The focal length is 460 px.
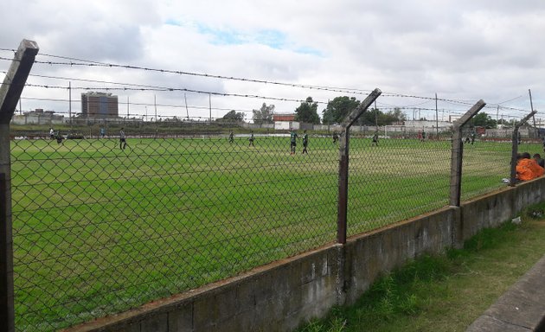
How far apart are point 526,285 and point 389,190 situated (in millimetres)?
4857

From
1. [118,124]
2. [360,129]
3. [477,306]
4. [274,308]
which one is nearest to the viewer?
[118,124]

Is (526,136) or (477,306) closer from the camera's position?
(477,306)

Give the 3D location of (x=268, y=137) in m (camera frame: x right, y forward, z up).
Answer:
(-0.03, 4.06, 0.25)

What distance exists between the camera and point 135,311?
292 centimetres

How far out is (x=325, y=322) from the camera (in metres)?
4.21

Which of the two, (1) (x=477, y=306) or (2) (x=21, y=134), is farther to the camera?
(1) (x=477, y=306)

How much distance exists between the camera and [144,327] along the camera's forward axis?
114 inches

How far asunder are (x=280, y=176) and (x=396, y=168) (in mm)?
3729

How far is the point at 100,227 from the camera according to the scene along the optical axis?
6406mm

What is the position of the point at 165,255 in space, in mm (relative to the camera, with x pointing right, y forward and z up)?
(-1183, 5078, -991)

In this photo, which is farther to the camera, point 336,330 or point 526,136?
point 526,136

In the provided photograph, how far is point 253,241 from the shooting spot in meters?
5.62

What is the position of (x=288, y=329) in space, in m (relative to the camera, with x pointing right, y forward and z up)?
(0.14, 3.95, -1.41)

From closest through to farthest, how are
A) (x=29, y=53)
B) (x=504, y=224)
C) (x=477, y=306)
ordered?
(x=29, y=53), (x=477, y=306), (x=504, y=224)

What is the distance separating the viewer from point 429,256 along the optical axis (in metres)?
5.77

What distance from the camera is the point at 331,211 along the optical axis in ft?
24.5

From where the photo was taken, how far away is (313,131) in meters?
5.54

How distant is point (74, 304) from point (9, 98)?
211 centimetres

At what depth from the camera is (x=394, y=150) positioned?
8.67m

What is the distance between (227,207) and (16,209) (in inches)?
142

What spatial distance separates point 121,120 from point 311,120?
369 centimetres

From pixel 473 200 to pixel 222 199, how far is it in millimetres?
4298
